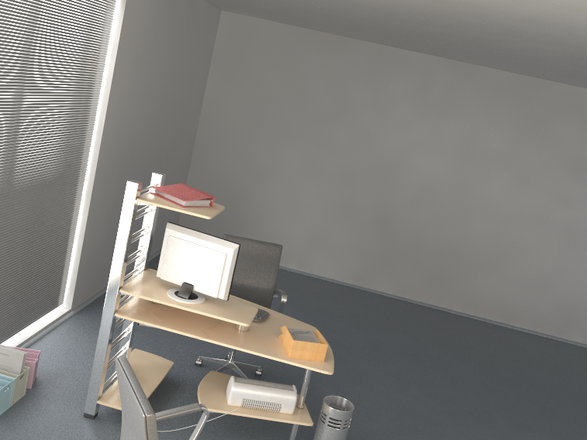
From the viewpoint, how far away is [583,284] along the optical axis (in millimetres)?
8401

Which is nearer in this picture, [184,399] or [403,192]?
[184,399]

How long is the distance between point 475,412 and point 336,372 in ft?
3.93

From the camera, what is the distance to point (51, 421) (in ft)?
14.0

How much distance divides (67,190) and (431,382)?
3594 mm

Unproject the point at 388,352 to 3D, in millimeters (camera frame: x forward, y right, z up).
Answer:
(6801, 929, -1288)

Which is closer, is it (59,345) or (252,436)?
(252,436)

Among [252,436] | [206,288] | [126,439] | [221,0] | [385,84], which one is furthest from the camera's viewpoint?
[385,84]

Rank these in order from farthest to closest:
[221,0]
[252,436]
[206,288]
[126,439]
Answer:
1. [221,0]
2. [252,436]
3. [206,288]
4. [126,439]

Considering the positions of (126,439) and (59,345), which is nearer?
(126,439)

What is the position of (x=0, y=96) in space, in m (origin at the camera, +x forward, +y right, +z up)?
(4.05, -1.76, 0.74)

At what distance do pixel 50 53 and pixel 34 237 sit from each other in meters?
1.36

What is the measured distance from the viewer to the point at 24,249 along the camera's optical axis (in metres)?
4.89

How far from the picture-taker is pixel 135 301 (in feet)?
14.9

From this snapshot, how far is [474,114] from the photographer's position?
820 cm

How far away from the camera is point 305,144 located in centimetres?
851

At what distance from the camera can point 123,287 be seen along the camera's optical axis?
4.28 metres

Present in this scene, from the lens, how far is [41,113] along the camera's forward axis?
182 inches

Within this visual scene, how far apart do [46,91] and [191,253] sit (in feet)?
5.04

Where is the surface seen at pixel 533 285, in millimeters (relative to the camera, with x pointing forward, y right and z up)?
(8473, 2904, -791)

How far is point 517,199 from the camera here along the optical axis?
8.32m

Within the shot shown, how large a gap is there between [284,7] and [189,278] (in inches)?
122

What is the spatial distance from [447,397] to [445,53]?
366 cm
